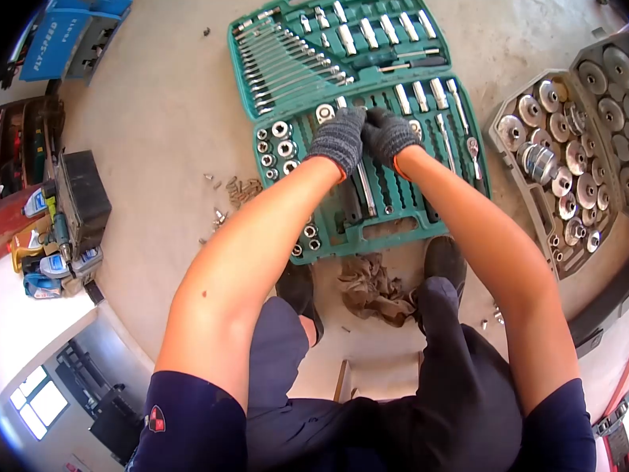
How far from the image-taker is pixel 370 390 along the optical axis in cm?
70.2

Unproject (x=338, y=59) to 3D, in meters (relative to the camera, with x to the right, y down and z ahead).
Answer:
(0.043, -0.377, 0.417)

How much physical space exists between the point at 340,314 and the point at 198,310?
51.2cm

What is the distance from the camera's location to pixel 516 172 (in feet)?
1.168

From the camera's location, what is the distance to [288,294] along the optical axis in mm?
581

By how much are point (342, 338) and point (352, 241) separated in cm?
32.6

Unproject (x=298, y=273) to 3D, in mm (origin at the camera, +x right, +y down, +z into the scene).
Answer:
(-38, 88, 571)

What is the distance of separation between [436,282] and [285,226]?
307 millimetres

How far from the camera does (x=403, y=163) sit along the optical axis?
31.6cm

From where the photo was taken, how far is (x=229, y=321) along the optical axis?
19.2cm

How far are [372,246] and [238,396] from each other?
0.389 m

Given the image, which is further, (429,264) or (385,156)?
(429,264)

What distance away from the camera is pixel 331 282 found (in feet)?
1.993

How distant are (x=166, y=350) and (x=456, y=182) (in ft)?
1.162

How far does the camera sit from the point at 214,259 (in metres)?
0.199

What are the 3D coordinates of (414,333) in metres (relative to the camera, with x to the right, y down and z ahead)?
(0.270, 0.268, 0.588)

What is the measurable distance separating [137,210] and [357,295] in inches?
32.97

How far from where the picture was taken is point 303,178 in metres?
0.303

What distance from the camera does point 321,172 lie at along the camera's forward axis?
1.031 feet
